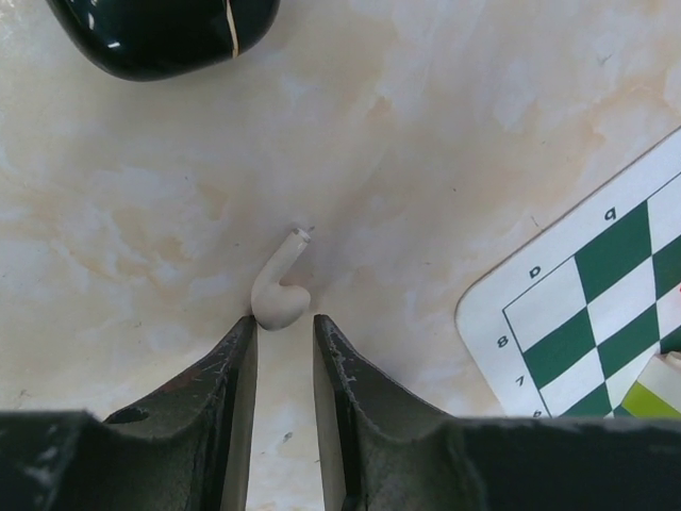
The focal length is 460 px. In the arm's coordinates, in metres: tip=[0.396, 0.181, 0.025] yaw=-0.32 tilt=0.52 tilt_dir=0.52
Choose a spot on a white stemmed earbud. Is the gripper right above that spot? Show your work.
White stemmed earbud: pixel (279, 302)
Spot straight below the gripper: (280, 315)
Gap right in the image ≈ -0.001 m
Gap up in the image ≈ 0.005 m
Image right, in the arm's axes = (cos(yaw), sin(yaw)) = (cos(-0.32), sin(-0.32)) = (0.949, -0.315)
Image up, in the arm's axes = (-sin(yaw), cos(yaw)) = (0.315, 0.949)
Move = gap right · image right + gap up · image up = -0.001 · (0.949, -0.315) + 0.005 · (0.315, 0.949) = (0.001, 0.005) m
Target = tip + move = (0.396, 0.181) + (0.001, 0.005) = (0.397, 0.186) m
Length of the move = √(0.001² + 0.005²) = 0.005 m
Lined up (within 0.02 m)? 0.005 < 0.02, so yes
